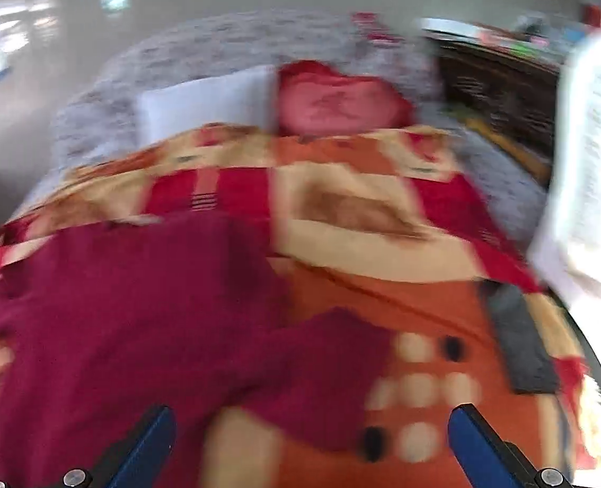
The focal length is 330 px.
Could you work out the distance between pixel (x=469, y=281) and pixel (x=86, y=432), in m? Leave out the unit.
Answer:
0.462
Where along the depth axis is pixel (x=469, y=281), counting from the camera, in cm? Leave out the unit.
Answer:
36.5
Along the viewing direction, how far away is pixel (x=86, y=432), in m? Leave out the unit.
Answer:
0.227
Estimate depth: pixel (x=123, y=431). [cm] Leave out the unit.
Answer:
23.3
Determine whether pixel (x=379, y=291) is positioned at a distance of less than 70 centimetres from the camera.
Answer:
yes
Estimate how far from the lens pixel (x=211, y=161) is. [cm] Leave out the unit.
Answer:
60.4
